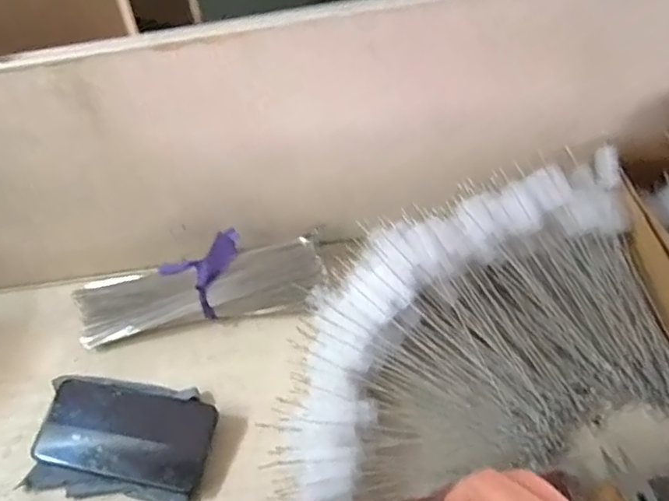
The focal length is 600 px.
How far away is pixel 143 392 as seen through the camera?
0.556m

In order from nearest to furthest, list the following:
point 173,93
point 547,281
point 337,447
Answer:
point 337,447 → point 173,93 → point 547,281

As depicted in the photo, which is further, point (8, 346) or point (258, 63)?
point (8, 346)

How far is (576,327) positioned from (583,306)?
21 millimetres

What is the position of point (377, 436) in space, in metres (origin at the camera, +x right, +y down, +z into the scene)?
(0.036, 0.158, 0.512)

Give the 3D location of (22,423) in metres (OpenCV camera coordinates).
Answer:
(-0.299, 0.166, 0.560)

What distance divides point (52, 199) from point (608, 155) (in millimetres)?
555

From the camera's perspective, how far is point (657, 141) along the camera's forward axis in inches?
24.98

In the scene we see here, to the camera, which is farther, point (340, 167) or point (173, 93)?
point (340, 167)

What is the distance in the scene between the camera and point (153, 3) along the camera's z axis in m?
2.407

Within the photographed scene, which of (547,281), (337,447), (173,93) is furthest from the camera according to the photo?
(547,281)

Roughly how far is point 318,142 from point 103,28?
926mm

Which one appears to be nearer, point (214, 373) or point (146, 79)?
point (146, 79)

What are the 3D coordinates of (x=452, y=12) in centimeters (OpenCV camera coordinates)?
(9.9, -20.1, 51.0)

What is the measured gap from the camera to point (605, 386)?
0.549 m

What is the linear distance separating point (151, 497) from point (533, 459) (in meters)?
0.325

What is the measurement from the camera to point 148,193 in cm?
60.8

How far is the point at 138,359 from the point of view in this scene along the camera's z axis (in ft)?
1.964

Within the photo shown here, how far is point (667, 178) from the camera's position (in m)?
0.632

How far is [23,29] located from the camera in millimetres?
1289

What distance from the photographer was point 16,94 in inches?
19.95

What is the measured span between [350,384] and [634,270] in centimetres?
29.3

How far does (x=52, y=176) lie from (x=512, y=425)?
489mm
